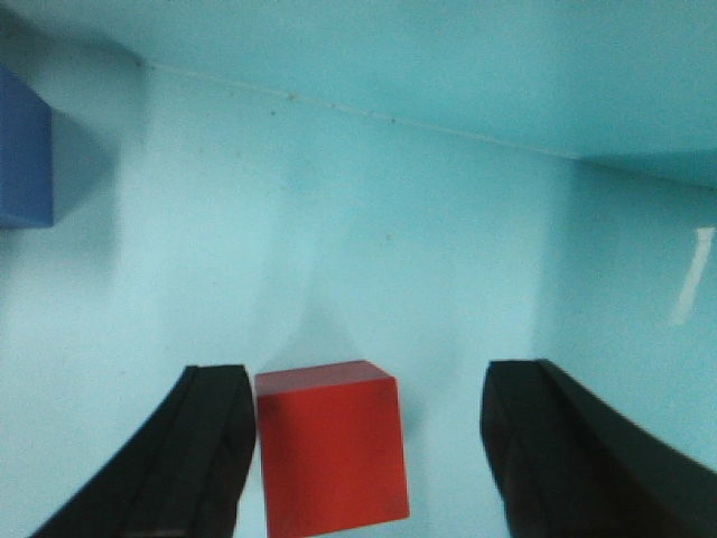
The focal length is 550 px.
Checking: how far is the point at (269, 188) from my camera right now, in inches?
7.0
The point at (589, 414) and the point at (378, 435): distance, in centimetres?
6.6
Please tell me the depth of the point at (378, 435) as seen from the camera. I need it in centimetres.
14.2
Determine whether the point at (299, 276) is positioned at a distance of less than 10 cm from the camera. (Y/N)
N
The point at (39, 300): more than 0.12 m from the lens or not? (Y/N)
Y
